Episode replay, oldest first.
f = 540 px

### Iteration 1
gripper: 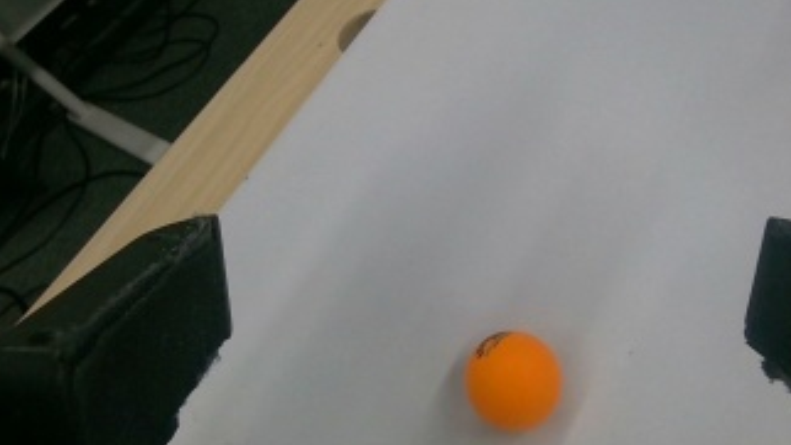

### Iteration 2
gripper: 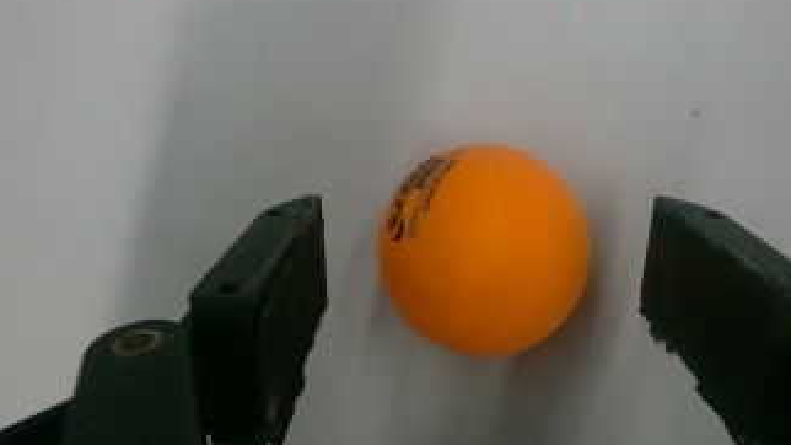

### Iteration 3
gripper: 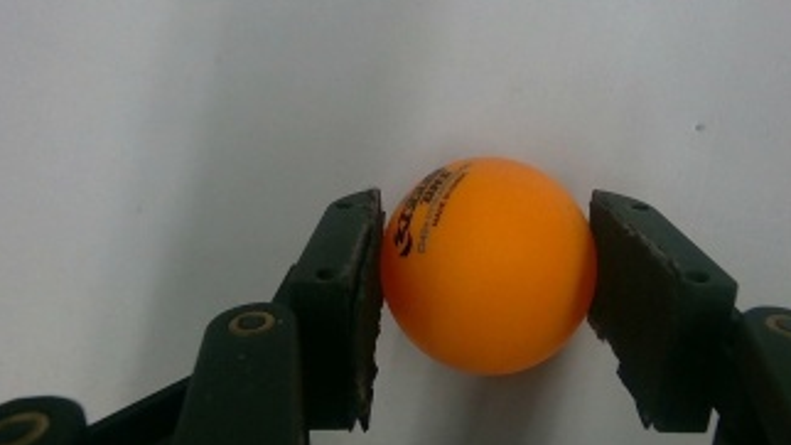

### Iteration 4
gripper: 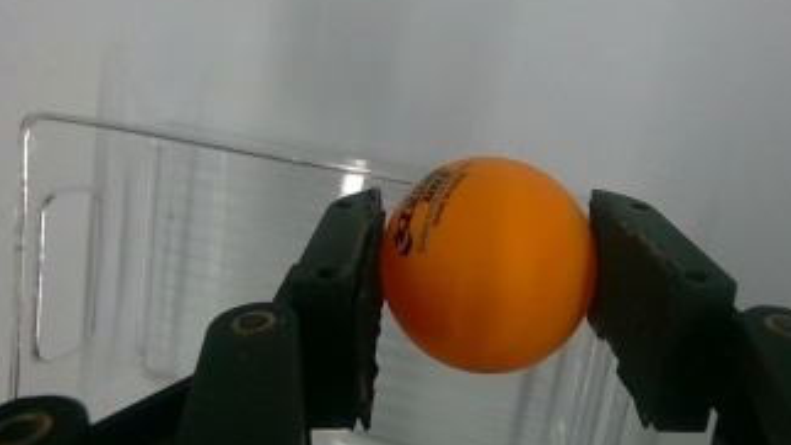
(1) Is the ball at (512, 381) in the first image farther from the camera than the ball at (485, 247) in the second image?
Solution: yep
